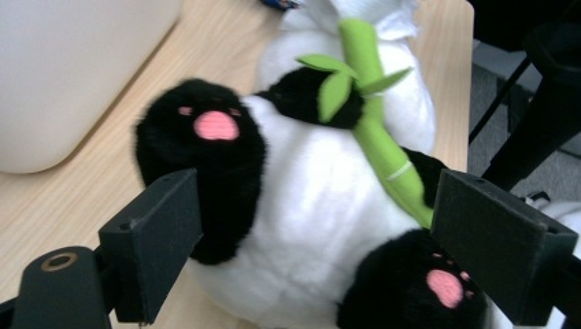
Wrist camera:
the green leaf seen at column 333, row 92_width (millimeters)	13
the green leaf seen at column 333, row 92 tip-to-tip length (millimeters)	26
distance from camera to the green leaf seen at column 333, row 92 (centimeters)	14.2
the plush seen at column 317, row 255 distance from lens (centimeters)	13.0
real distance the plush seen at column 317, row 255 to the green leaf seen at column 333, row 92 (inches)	3.0
